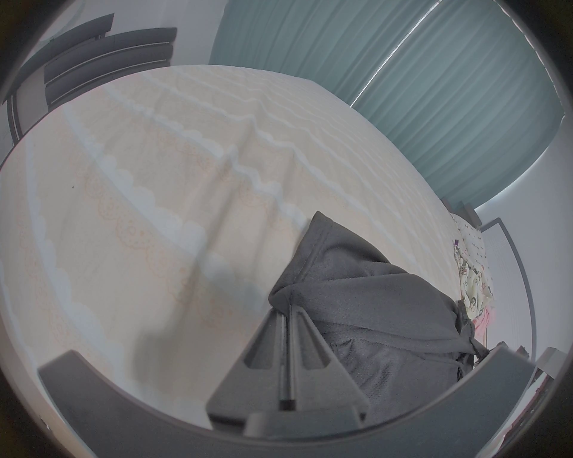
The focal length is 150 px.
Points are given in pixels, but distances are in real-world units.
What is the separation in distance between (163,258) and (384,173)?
0.434 meters

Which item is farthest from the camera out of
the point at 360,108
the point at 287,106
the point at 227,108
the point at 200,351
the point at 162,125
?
the point at 360,108

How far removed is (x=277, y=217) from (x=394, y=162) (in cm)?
60.3

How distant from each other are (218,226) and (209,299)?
0.047 m

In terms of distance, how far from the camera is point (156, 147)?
0.104 metres

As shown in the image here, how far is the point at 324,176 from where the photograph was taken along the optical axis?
0.624 ft

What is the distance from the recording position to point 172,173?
10.0cm

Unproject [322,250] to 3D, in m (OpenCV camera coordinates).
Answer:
(0.029, 0.017, 0.123)

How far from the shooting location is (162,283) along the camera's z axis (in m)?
0.069

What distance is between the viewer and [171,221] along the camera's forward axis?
0.086 m

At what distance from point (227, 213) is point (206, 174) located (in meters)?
0.041

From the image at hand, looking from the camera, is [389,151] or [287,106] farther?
[389,151]

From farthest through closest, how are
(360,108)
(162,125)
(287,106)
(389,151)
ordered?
(360,108) → (389,151) → (287,106) → (162,125)

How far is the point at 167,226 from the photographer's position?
8.3cm

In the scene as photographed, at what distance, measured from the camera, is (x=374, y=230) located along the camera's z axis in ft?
0.613

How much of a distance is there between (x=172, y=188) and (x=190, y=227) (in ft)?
0.115

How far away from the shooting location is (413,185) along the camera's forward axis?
475mm

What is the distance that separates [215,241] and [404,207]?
37.5 centimetres

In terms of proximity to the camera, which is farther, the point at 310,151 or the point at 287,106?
the point at 287,106

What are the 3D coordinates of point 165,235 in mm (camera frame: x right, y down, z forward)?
(-74, 4, 81)

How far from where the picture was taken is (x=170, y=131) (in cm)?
11.8

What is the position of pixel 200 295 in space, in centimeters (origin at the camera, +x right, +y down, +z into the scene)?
(-4.8, 3.7, 7.6)

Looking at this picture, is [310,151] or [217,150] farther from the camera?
[310,151]
